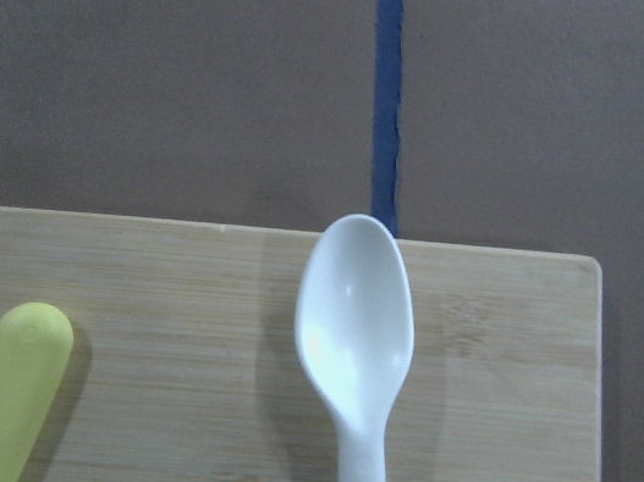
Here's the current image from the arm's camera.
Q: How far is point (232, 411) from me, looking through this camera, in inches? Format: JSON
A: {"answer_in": 6.6}
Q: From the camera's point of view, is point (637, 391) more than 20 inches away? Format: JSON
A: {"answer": false}
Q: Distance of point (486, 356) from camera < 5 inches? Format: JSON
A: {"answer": false}
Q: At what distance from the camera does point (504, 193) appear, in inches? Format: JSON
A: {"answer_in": 7.8}
